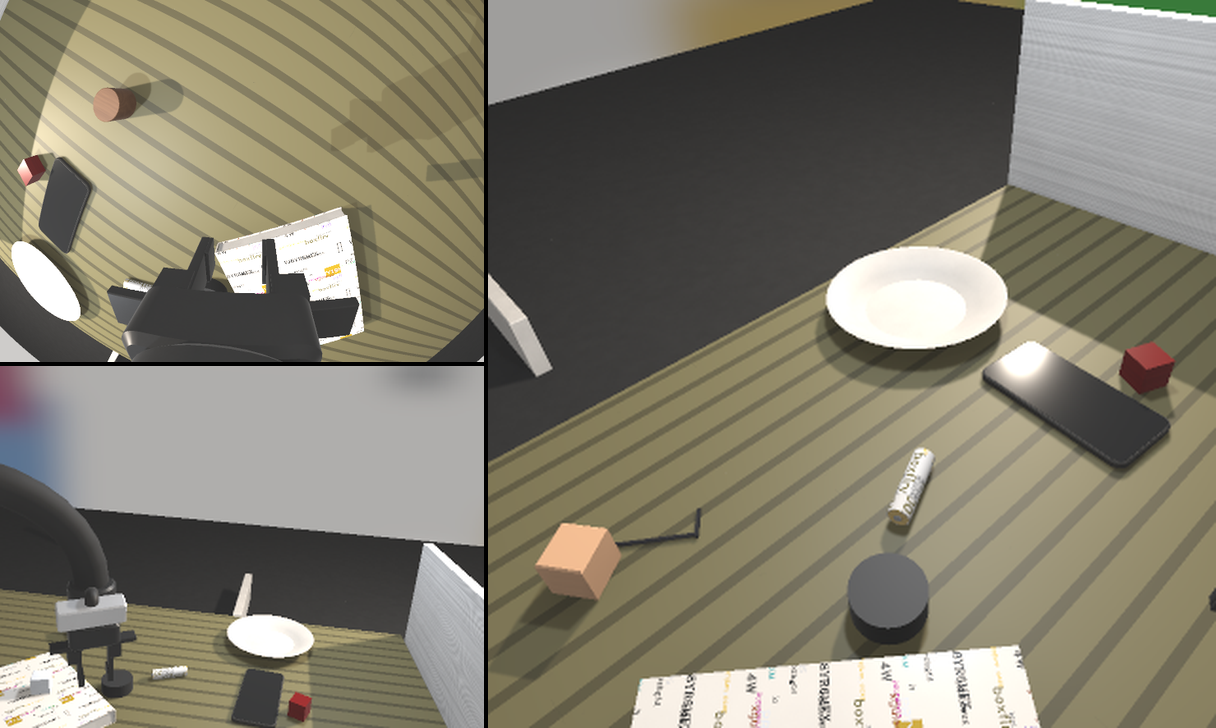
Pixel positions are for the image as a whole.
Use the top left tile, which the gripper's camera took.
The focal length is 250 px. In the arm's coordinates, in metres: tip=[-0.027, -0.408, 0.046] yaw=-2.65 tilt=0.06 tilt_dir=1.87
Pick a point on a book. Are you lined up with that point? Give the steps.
Book: at (300, 253)
Spot straight below the gripper: (248, 181)
Error right in the picture ≈ 0.061 m
Error up in the picture ≈ -0.078 m
Picture right, in the arm's axes = (cos(yaw), sin(yaw)) = (cos(-2.65), sin(-2.65)) = (-0.882, -0.472)
Picture up, in the arm's axes = (-sin(yaw), cos(yaw)) = (0.472, -0.882)
Move = error right × picture right + error up × picture up = 0.061 × (-0.882, -0.472) + (-0.078) × (0.472, -0.882) = (-0.091, 0.040) m
Goal = tip + move = (-0.027, -0.408) + (-0.091, 0.040) = (-0.118, -0.368) m
Distance to move = √((-0.091)² + 0.040²) = 0.099 m
Lined up (within 0.02 m)? 0.099 ≥ 0.02, so no
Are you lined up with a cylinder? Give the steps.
Cylinder: at (114, 104)
Spot straight below the gripper: (248, 181)
Error right in the picture ≈ -0.137 m
Error up in the picture ≈ 0.089 m
Picture right, in the arm's axes = (cos(yaw), sin(yaw)) = (cos(-2.65), sin(-2.65)) = (-0.882, -0.472)
Picture up, in the arm's axes = (-sin(yaw), cos(yaw)) = (0.472, -0.882)
Move = error right × picture right + error up × picture up = -0.137 × (-0.882, -0.472) + 0.089 × (0.472, -0.882) = (0.163, -0.014) m
Goal = tip + move = (-0.027, -0.408) + (0.163, -0.014) = (0.136, -0.422) m
Distance to move = √(0.163² + (-0.014)²) = 0.164 m
Lined up (within 0.02 m)? 0.164 ≥ 0.02, so no
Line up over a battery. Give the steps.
Battery: at (136, 286)
Spot straight below the gripper: (248, 181)
Error right in the picture ≈ -0.163 m
Error up in the picture ≈ -0.164 m
Picture right, in the arm's axes = (cos(yaw), sin(yaw)) = (cos(-2.65), sin(-2.65)) = (-0.882, -0.472)
Picture up, in the arm's axes = (-sin(yaw), cos(yaw)) = (0.472, -0.882)
Move = error right × picture right + error up × picture up = -0.163 × (-0.882, -0.472) + (-0.164) × (0.472, -0.882) = (0.066, 0.222) m
Goal = tip + move = (-0.027, -0.408) + (0.066, 0.222) = (0.039, -0.186) m
Distance to move = √(0.066² + 0.222²) = 0.232 m
Already lined up (within 0.02 m)? 0.232 ≥ 0.02, so no
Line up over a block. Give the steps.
Block: at (31, 170)
Spot straight below the gripper: (248, 181)
Error right in the picture ≈ -0.312 m
Error up in the picture ≈ 0.011 m
Picture right, in the arm's axes = (cos(yaw), sin(yaw)) = (cos(-2.65), sin(-2.65)) = (-0.882, -0.472)
Picture up, in the arm's axes = (-sin(yaw), cos(yaw)) = (0.472, -0.882)
Move = error right × picture right + error up × picture up = -0.312 × (-0.882, -0.472) + 0.011 × (0.472, -0.882) = (0.280, 0.138) m
Goal = tip + move = (-0.027, -0.408) + (0.280, 0.138) = (0.253, -0.270) m
Distance to move = √(0.280² + 0.138²) = 0.312 m
Already lined up (within 0.02 m)? 0.312 ≥ 0.02, so no
